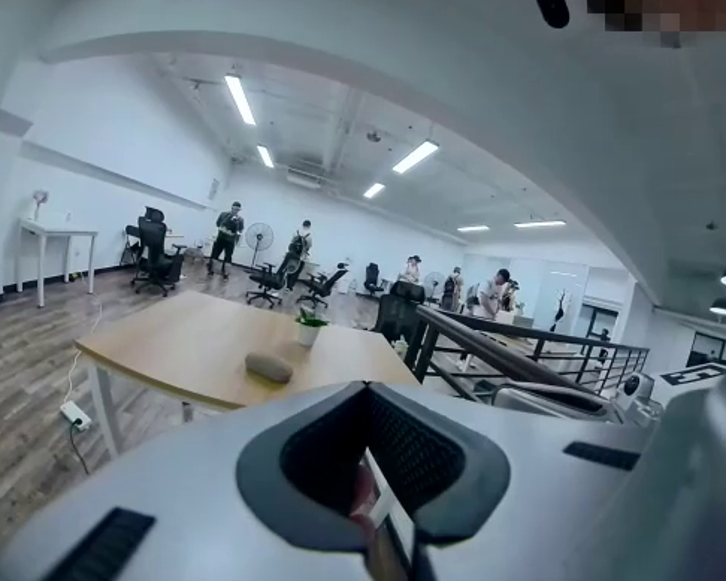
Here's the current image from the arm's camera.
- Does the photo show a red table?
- No
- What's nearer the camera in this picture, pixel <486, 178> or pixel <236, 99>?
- Looks like pixel <236, 99>.
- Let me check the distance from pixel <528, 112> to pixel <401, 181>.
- They're about 508 cm apart.
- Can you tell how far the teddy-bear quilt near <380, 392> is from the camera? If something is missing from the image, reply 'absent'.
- absent
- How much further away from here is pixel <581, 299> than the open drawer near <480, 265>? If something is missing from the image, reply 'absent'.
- absent
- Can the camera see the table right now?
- Yes
